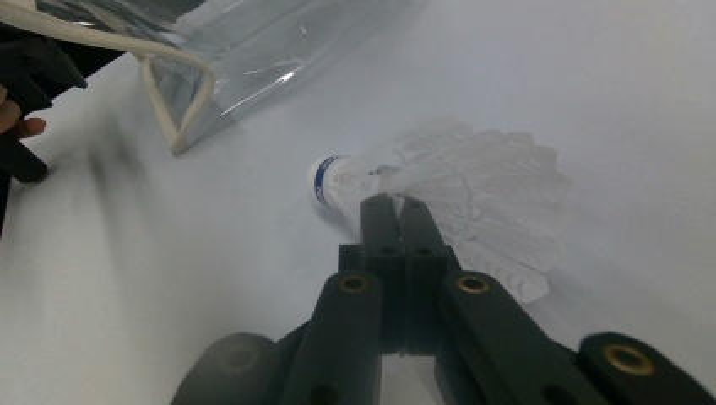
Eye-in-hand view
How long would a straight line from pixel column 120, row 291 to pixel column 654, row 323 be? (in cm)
24.8
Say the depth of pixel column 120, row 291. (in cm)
20.9
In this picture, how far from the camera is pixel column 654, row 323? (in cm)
11.5
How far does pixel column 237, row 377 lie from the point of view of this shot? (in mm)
52
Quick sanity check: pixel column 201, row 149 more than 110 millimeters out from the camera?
Yes
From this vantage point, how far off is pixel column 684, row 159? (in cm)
14.1
